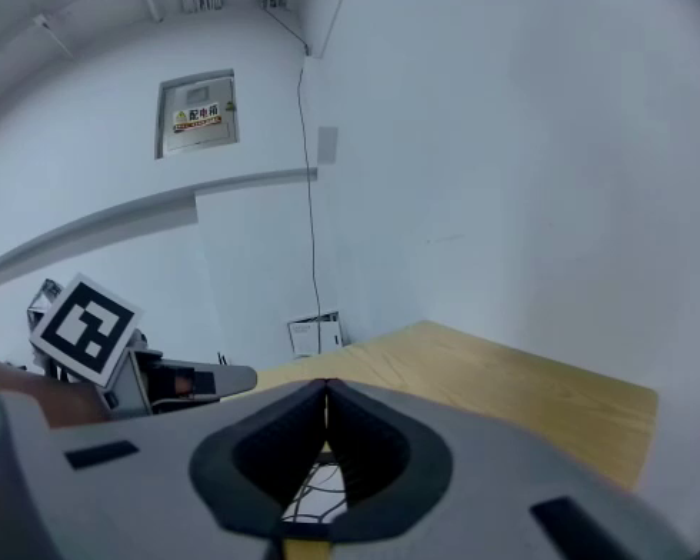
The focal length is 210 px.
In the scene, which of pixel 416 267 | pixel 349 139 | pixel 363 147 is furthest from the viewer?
pixel 349 139

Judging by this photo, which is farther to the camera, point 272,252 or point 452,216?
point 272,252

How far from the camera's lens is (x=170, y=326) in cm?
95.9

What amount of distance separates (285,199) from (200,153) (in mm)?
507

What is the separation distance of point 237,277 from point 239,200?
0.399 meters

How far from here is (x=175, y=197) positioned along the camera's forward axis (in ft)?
2.903

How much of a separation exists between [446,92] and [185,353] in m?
1.574

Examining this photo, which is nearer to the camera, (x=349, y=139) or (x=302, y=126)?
(x=349, y=139)

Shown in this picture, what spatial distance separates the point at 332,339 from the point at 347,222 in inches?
23.53

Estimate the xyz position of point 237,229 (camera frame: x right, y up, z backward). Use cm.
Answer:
(-56.2, 25.6, -98.0)

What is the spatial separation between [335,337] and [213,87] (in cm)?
160.0

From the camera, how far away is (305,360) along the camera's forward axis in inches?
20.79

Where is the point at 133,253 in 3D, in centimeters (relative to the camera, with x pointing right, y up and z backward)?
(-120.4, 14.3, -86.0)

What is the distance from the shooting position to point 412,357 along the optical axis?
463 millimetres

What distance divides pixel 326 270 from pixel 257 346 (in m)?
0.548

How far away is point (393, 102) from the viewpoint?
22.13 inches

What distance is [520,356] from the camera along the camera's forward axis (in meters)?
0.367

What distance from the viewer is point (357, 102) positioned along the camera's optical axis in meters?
0.730

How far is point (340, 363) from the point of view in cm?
49.1

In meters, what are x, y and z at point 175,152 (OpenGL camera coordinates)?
(-0.914, 0.684, -0.820)

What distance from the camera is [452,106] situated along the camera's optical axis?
15.73 inches

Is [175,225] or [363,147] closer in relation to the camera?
[363,147]

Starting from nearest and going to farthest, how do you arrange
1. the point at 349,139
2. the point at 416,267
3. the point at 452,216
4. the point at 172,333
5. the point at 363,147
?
the point at 452,216, the point at 416,267, the point at 363,147, the point at 349,139, the point at 172,333
